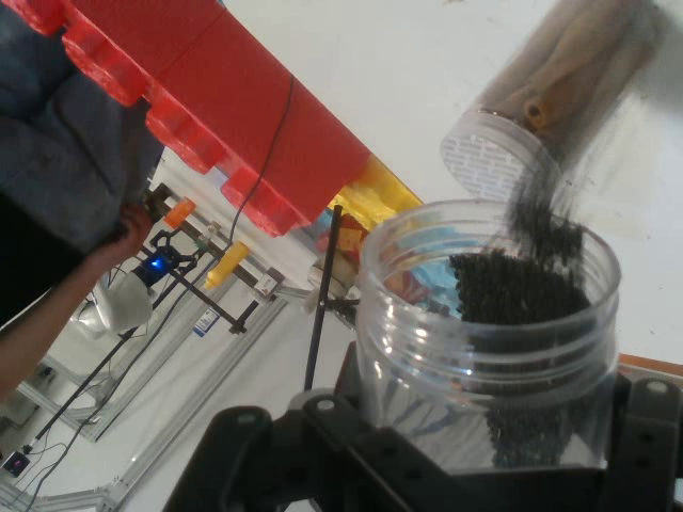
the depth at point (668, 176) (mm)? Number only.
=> 433
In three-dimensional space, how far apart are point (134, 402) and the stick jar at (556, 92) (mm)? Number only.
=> 3353
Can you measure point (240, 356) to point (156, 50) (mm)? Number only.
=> 1959
